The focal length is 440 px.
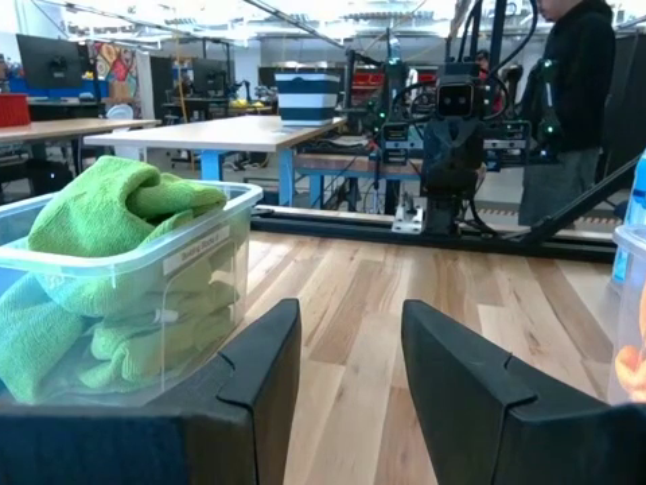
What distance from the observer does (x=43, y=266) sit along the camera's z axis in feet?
0.840

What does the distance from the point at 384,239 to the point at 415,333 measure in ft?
2.232

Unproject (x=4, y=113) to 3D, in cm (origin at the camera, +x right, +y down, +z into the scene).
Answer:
(-213.0, -85.9, 286.3)

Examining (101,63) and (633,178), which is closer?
(633,178)

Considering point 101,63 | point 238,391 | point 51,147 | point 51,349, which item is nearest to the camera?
point 238,391

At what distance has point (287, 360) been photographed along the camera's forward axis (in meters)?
0.080

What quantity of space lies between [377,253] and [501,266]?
0.624ft

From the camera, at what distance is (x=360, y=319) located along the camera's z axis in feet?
1.651

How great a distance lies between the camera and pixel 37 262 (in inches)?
10.14

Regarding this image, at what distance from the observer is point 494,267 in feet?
2.173

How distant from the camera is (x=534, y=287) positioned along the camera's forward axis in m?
0.594

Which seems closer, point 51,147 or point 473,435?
point 473,435

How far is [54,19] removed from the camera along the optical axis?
419.1 centimetres

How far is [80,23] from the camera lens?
4.339 m

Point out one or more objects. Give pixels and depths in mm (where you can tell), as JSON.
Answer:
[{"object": "person", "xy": [576, 93]}, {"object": "green basket", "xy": [85, 291], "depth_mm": 272}]

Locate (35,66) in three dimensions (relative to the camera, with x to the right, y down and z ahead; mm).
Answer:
(-2376, -1452, 3546)

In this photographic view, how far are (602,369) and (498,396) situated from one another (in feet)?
1.450

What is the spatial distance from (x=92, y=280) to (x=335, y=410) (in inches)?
8.33
